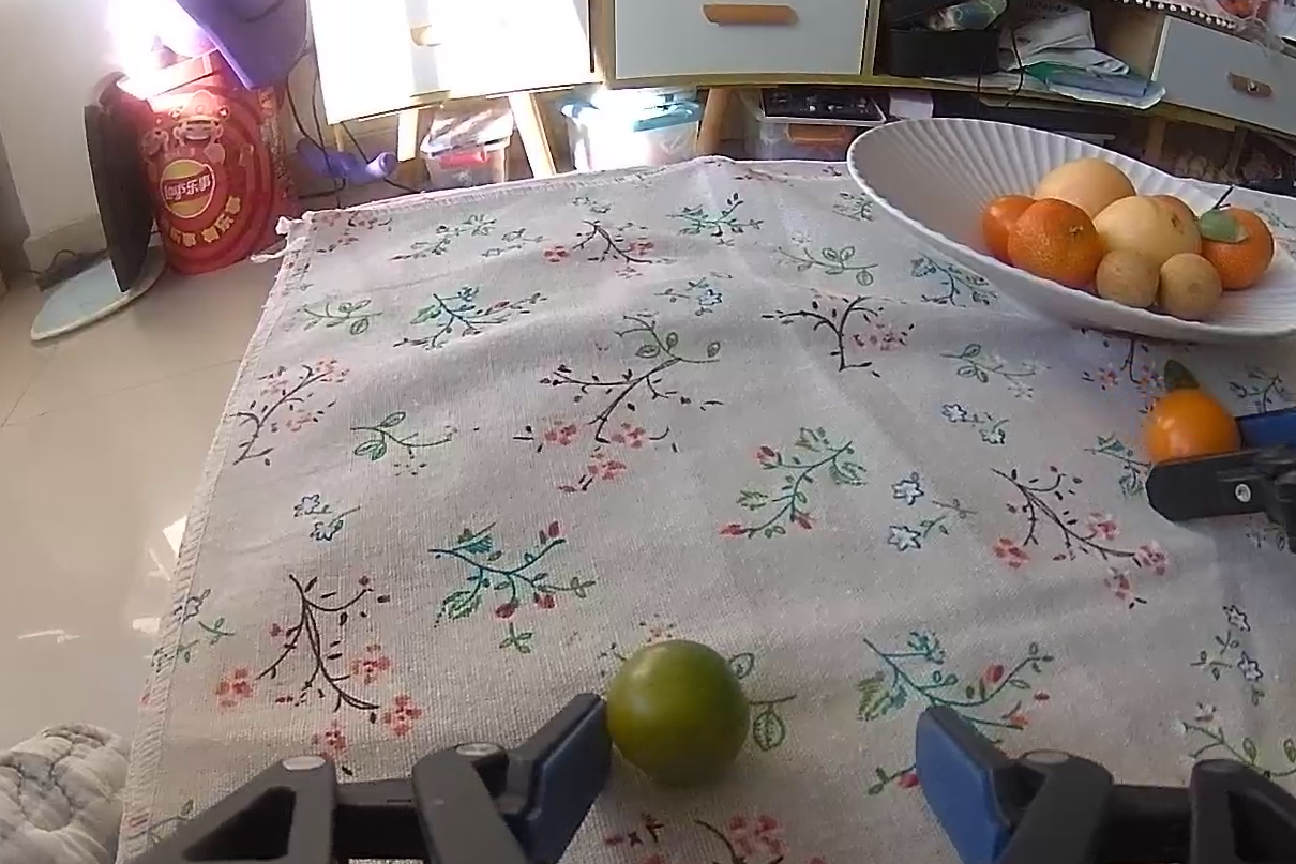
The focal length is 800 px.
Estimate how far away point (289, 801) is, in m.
0.077
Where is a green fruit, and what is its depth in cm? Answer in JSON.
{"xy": [677, 711], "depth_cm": 14.6}
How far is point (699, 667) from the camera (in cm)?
15.1
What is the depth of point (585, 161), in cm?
111.2
